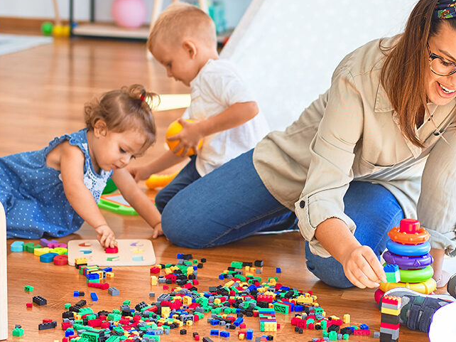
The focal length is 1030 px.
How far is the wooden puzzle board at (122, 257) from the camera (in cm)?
211.7
